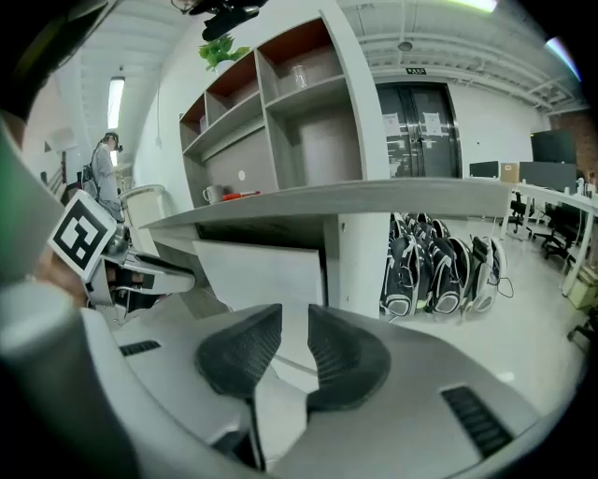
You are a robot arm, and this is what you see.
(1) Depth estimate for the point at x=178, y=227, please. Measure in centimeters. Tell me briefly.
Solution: Estimated at 22.9 cm.
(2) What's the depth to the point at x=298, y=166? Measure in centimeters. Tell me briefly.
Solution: 48.8 cm or so.
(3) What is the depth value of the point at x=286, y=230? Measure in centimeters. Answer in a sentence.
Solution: It's roughly 13.0 cm from the lens.
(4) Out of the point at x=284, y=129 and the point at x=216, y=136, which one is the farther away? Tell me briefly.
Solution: Probably the point at x=216, y=136.
